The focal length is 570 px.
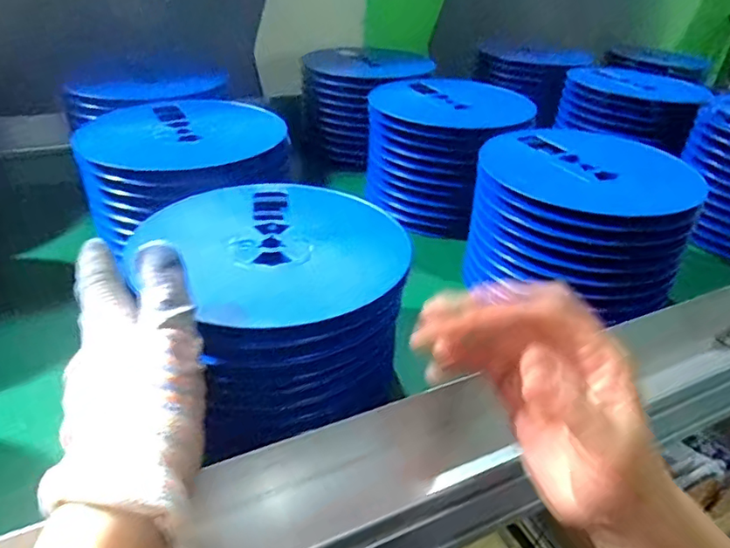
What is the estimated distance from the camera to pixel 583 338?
0.865 ft

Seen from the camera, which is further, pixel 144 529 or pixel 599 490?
pixel 599 490

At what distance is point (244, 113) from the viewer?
1.759ft

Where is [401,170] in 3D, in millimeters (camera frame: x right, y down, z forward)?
(38, -108, 593)

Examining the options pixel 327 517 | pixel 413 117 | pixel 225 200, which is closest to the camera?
pixel 327 517

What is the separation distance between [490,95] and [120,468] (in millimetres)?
548

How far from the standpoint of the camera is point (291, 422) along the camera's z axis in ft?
1.114

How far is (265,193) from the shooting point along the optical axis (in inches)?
16.66

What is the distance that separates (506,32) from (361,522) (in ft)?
3.948

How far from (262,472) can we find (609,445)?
20.4 cm

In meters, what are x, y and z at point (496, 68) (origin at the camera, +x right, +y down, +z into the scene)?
(0.204, -0.319, 0.883)

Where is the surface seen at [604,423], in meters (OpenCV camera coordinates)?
(0.103, 0.064, 0.245)

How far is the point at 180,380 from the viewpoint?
25.0 centimetres

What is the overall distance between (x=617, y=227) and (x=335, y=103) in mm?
428

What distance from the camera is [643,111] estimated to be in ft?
2.189

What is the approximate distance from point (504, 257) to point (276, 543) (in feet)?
0.891

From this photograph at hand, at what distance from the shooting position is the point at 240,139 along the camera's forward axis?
1.609 ft

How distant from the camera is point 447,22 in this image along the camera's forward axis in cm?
133.7

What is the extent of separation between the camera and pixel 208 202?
400 millimetres

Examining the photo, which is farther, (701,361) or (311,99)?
(311,99)

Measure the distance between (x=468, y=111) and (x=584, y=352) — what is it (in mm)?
392

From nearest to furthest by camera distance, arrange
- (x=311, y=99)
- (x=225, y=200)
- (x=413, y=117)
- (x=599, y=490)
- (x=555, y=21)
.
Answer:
1. (x=599, y=490)
2. (x=225, y=200)
3. (x=413, y=117)
4. (x=311, y=99)
5. (x=555, y=21)
